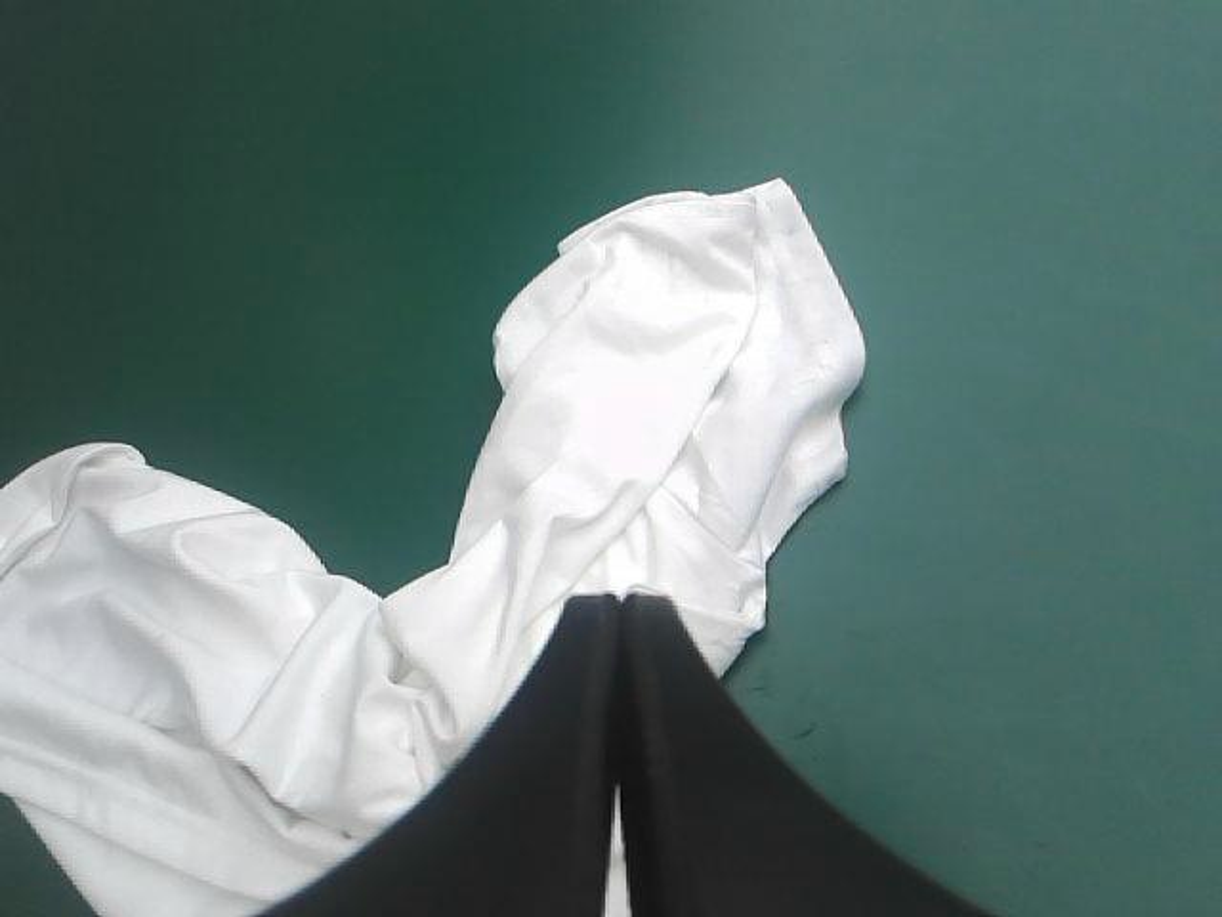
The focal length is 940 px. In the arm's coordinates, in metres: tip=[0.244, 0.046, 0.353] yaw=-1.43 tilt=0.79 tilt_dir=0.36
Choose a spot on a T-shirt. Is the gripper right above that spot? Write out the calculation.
T-shirt: pixel (650, 383)
Going straight down, the gripper lands at: (755, 771)
Offset right in the picture ≈ -0.038 m
Offset up in the picture ≈ 0.164 m
Picture right, in the arm's axes = (cos(yaw), sin(yaw)) = (cos(-1.43), sin(-1.43)) = (0.140, -0.990)
Picture up, in the arm's axes = (-sin(yaw), cos(yaw)) = (0.990, 0.140)
Move = offset right * picture right + offset up * picture up = -0.038 * (0.140, -0.990) + 0.164 * (0.990, 0.140) = (0.157, 0.061) m
Goal = tip + move = (0.244, 0.046) + (0.157, 0.061) = (0.401, 0.107) m
Length of the move = sqrt(0.157^2 + 0.061^2) = 0.168 m
Lined up (within 0.02 m)? 0.168 >= 0.02, so no
